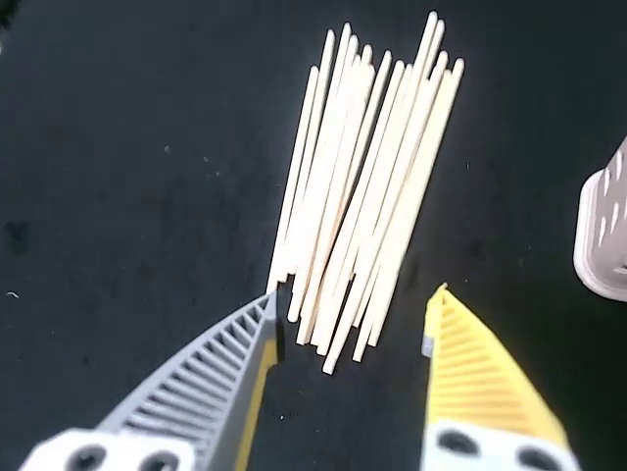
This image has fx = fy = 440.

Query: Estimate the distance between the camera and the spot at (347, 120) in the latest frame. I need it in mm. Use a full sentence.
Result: Along the camera's viewing axis, the spot at (347, 120) in the latest frame is 298 millimeters out.
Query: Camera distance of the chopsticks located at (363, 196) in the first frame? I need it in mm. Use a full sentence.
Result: Relative to the camera, the chopsticks located at (363, 196) in the first frame sits at a depth of 272 millimeters.
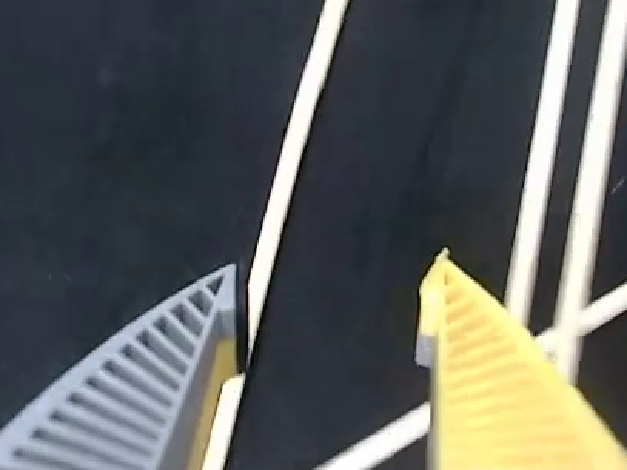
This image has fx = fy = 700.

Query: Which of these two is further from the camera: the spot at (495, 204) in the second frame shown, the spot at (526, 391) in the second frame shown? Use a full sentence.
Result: Of the spot at (495, 204) in the second frame shown and the spot at (526, 391) in the second frame shown, the camera is farther from the spot at (495, 204) in the second frame shown.
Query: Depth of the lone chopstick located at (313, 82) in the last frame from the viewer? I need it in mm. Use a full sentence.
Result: Relative to the camera, the lone chopstick located at (313, 82) in the last frame sits at a depth of 205 millimeters.
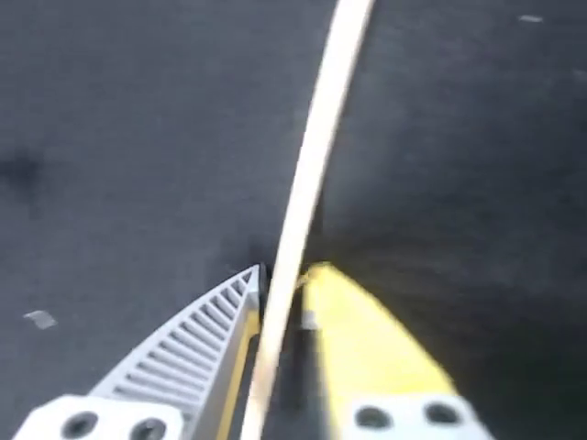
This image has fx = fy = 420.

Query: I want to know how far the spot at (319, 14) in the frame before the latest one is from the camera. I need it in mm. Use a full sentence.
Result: The camera's distance to the spot at (319, 14) in the frame before the latest one comes out to 207 millimeters.
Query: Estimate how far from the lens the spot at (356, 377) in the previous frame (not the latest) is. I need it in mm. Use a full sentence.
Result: The spot at (356, 377) in the previous frame (not the latest) appears at a camera distance of 196 millimeters.
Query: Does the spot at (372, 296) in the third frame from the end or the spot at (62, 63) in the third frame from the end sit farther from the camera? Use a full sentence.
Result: Measured from the camera, the farther of the spot at (372, 296) in the third frame from the end and the spot at (62, 63) in the third frame from the end is the spot at (62, 63) in the third frame from the end.
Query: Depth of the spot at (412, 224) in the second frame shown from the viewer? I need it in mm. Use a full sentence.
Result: The photo places the spot at (412, 224) in the second frame shown at a depth of 200 millimeters.
